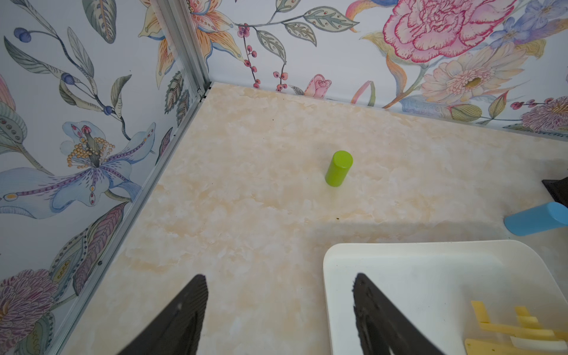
<question>which direction does the white rectangular plastic tray near (430, 277) need to be dragged to reach the small green cylinder near (342, 160), right or left?</question>
<answer>left</answer>
<question>In the photo, compared with the white rectangular plastic tray near (430, 277), is the small green cylinder near (342, 160) down or up?</question>
<answer>up</answer>
